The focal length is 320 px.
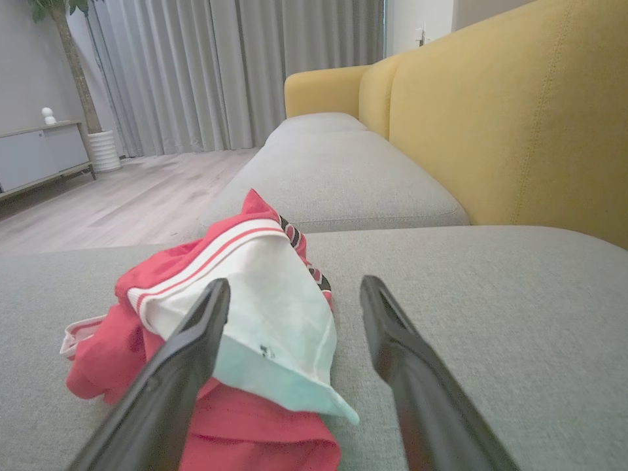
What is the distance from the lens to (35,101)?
249.3 centimetres

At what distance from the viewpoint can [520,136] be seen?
1.798ft

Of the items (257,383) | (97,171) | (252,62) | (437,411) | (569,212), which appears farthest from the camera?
(252,62)

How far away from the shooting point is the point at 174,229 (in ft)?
5.052

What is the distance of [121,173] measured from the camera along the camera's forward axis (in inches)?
115.56

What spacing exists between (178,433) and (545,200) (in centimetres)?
64.5

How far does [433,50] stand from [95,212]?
1930mm

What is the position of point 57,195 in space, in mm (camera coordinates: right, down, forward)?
(-1979, -312, 2348)

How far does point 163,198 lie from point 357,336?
210.4 cm

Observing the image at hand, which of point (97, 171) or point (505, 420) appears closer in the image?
point (505, 420)

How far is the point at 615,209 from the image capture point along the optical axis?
0.547 m

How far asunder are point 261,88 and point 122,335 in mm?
3745

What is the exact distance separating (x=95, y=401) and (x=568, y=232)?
22.46 inches

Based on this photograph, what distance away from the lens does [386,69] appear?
1.648m

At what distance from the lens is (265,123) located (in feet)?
11.890

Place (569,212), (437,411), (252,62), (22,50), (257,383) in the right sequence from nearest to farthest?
(437,411) → (257,383) → (569,212) → (22,50) → (252,62)

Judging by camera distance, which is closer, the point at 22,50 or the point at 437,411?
the point at 437,411

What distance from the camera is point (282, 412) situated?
159 mm

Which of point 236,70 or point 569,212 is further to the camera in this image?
point 236,70

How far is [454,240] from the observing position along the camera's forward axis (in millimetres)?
414

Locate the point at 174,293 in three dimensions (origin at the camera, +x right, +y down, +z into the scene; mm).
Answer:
(-69, 28, 153)

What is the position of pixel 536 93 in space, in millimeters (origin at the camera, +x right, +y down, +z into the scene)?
(335, -214, 517)

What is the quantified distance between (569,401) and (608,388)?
0.110 ft
